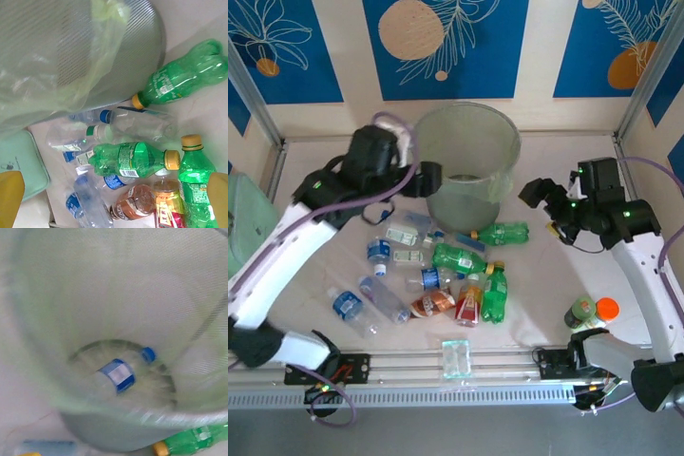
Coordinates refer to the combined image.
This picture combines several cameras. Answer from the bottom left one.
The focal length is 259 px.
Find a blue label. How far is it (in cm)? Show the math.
Pixel: (121, 374)
Endpoints: (110, 363), (129, 386)
Apparent size = sqrt((129 - 110)^2 + (386 - 363)^2) = 30 px
Physical size ≈ 5.1 cm
Distance from the camera = focal length * physical size / apparent size = 259 * 5.1 / 30 = 44.0 cm
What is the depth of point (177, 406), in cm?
45.2
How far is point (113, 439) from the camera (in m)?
0.315
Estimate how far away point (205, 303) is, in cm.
35.9
